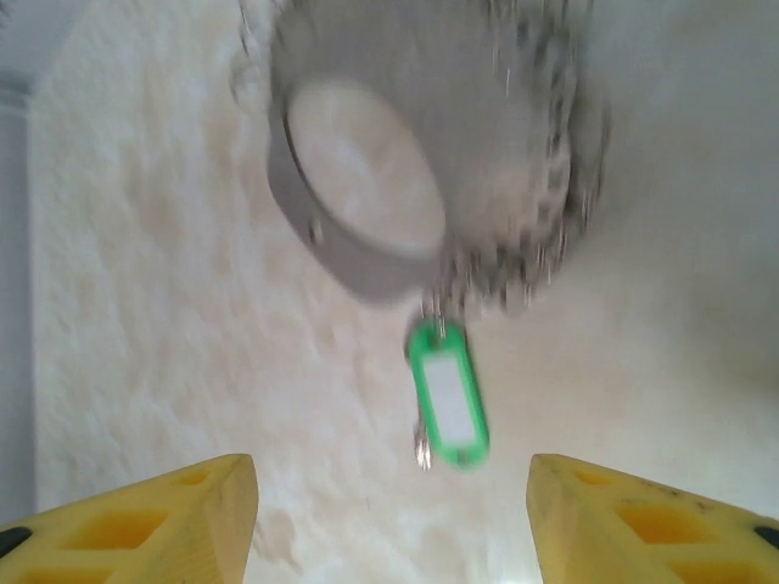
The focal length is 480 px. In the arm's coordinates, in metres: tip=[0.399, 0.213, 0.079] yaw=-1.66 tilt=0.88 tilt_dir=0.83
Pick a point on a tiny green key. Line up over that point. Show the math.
Tiny green key: pixel (440, 358)
Where the gripper would land: (548, 422)
Error right in the image ≈ -0.038 m
Error up in the image ≈ 0.018 m
Image right, in the arm's axes = (cos(yaw), sin(yaw)) = (cos(-1.66), sin(-1.66)) = (-0.089, -0.996)
Image up, in the arm's axes = (-sin(yaw), cos(yaw)) = (0.996, -0.089)
Move = error right · image right + error up · image up = -0.038 · (-0.089, -0.996) + 0.018 · (0.996, -0.089) = (0.021, 0.036) m
Goal = tip + move = (0.399, 0.213) + (0.021, 0.036) = (0.420, 0.249) m
Distance to move = √(0.021² + 0.036²) = 0.042 m
Lined up before the move (within 0.02 m)? 0.042 ≥ 0.02, so no
